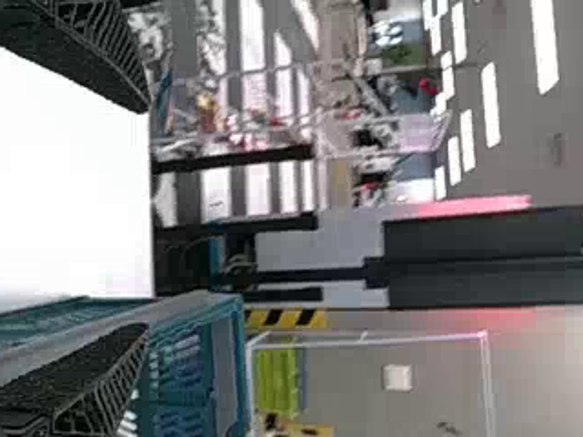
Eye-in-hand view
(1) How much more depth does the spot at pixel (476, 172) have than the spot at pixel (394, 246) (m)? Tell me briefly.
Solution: Estimated 4.5 m.
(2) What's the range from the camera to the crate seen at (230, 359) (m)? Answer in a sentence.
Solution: I'd say 0.5 m.
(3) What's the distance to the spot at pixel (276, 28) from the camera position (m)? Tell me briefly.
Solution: Close to 4.3 m.
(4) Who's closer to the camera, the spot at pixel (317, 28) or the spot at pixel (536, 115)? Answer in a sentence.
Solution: That's the spot at pixel (536, 115).
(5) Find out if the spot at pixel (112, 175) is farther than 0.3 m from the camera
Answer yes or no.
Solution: yes
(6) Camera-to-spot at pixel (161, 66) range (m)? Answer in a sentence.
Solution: I'd estimate 2.2 m.
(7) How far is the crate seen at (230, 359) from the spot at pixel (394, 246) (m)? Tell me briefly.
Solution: Straight line: 1.0 m.
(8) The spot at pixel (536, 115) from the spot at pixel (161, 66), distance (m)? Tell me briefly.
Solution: About 3.6 m, straight-line.
